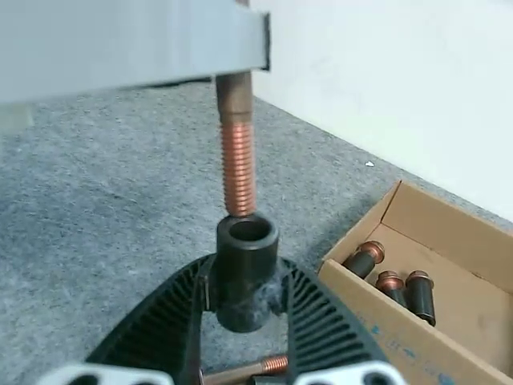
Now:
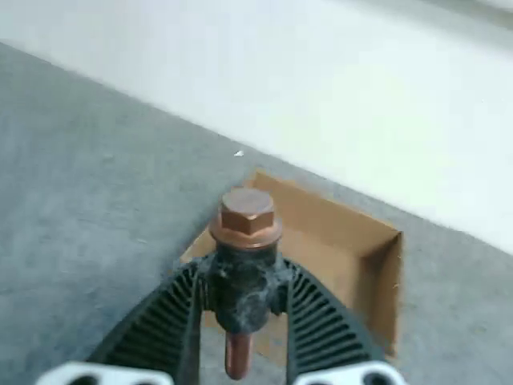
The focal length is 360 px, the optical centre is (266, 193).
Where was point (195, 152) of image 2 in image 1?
[326, 159]
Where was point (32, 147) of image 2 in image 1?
[182, 140]
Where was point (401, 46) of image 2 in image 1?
out of view
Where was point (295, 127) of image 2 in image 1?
[439, 140]
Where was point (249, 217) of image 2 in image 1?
moved
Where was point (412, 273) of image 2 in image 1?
out of view
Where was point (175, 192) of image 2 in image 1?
[306, 195]
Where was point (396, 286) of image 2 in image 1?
out of view
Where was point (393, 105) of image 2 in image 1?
out of view
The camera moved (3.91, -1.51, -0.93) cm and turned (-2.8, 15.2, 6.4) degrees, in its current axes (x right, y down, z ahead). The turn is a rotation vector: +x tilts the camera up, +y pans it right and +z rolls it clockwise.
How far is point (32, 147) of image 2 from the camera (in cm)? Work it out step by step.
Match in image 1: (182, 140)
Lens distortion: small
Without the rotation = (182, 140) rotated by (2.8, -15.2, -6.4) degrees = (63, 132)
Disparity in x = 63 − 32 = 31 px
Pixels from centre = 63 − 266 = -203 px
Depth = (focal length × move right − pixels from centre × move ahead) ÷ disparity = (360 × 3.91 − (-203) × (-0.93)) ÷ 31 = (1407.6 − 188.79) ÷ 31 = 1218.81 ÷ 31 = 39.3 cm
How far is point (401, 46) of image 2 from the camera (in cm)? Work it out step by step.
Match in image 1: out of view, so can't triangulate
Estimated depth ≈ 39.4 cm
